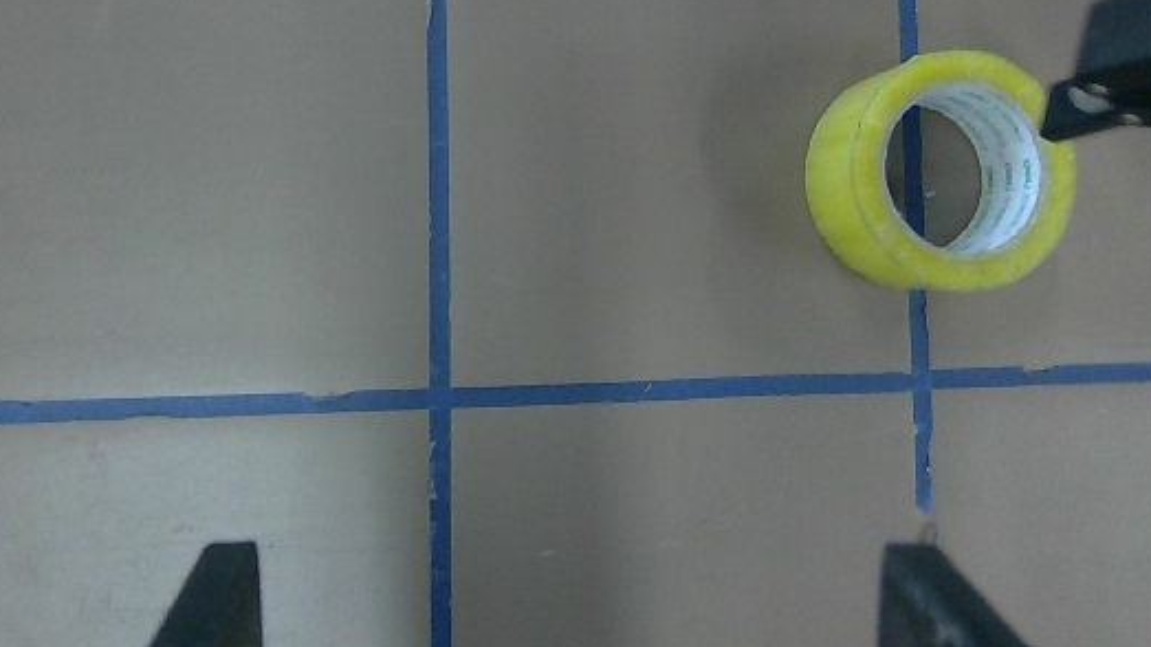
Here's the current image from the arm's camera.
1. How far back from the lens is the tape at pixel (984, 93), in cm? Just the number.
48
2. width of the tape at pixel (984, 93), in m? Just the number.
0.12
